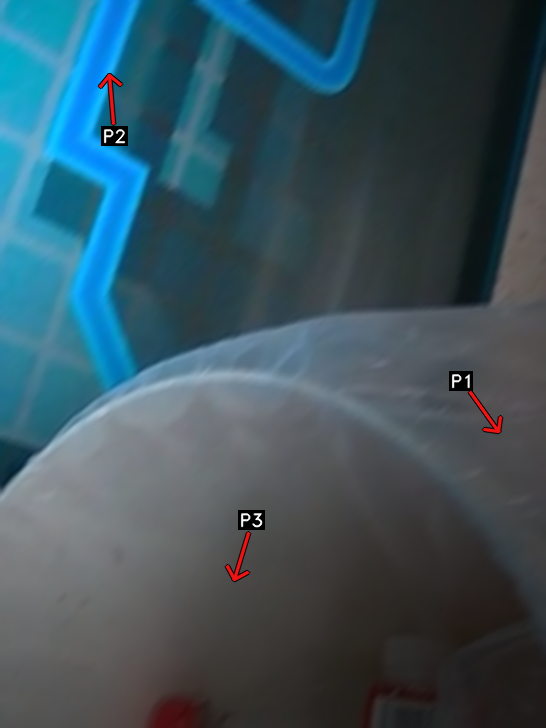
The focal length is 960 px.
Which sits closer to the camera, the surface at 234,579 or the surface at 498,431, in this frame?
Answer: surface at 498,431
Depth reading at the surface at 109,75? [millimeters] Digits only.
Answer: 406
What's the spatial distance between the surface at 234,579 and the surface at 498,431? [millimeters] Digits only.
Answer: 182
